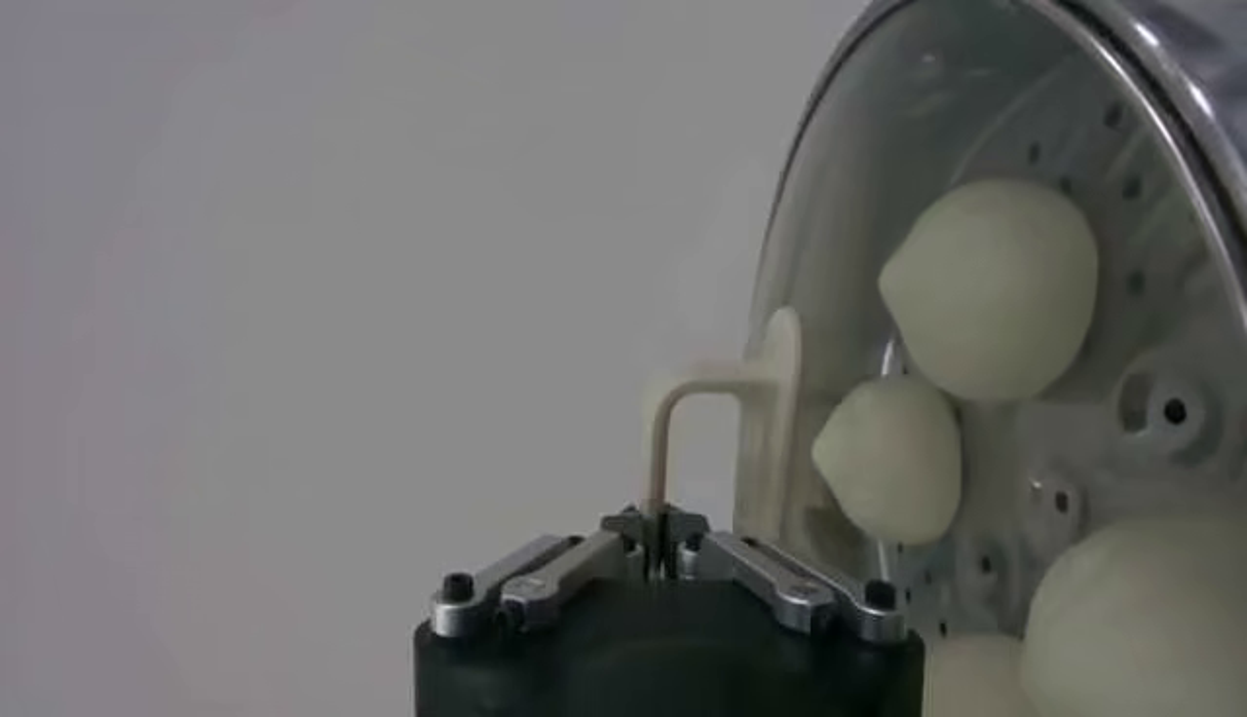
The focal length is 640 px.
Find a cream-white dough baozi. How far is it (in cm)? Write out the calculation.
Pixel: (988, 271)
Endpoints: (931, 381), (1061, 196)
Size in the image = √((1061 − 931)² + (381 − 196)²) = 226 px
Real size ≈ 7.0 cm
Distance = focal length × real size ÷ size in the image = 640 × 7.0 ÷ 226 = 19.8 cm
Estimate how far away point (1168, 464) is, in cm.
17.0
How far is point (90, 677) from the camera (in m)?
0.530
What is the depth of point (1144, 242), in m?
0.177
